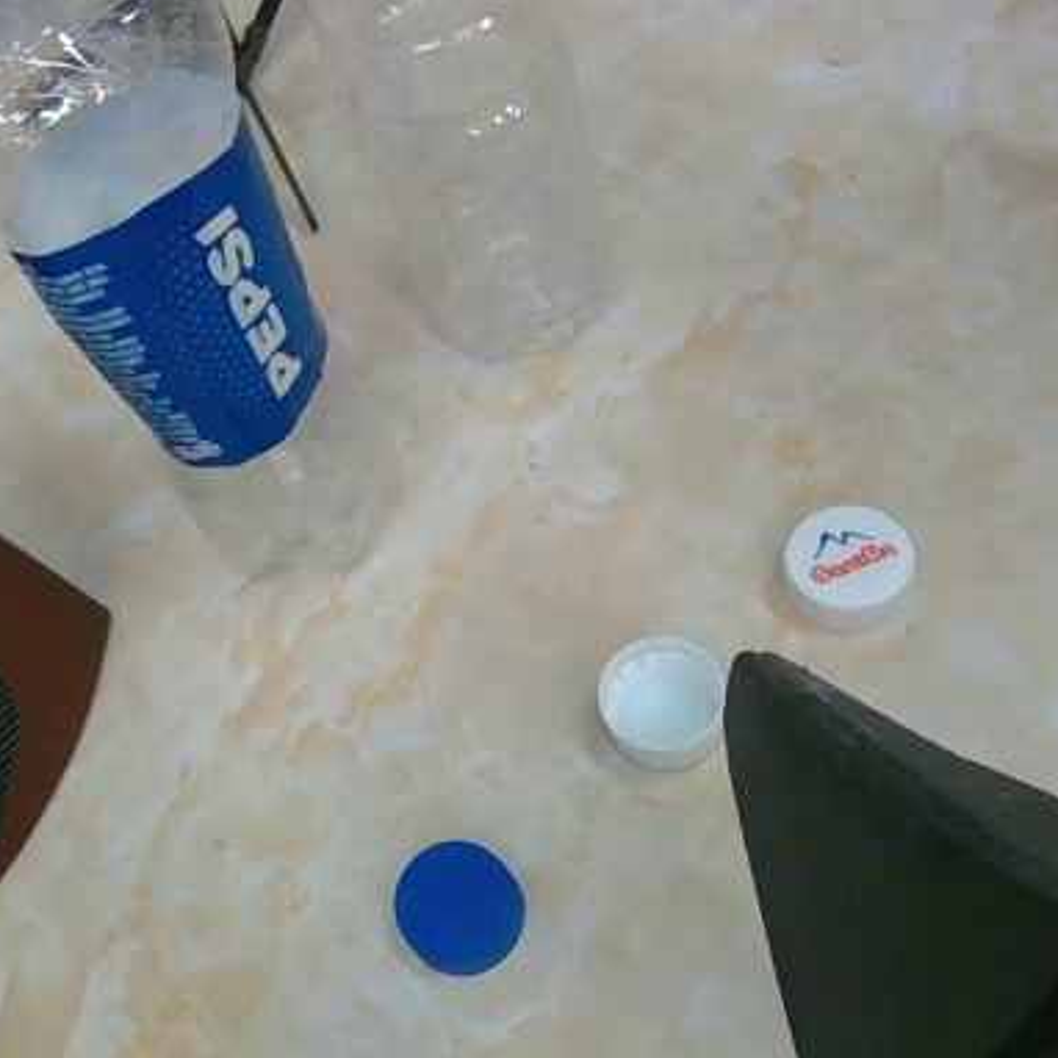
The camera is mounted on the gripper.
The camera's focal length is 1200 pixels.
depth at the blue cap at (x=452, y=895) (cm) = 29
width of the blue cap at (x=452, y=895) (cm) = 3
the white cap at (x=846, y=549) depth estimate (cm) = 30
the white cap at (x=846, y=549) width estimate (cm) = 3
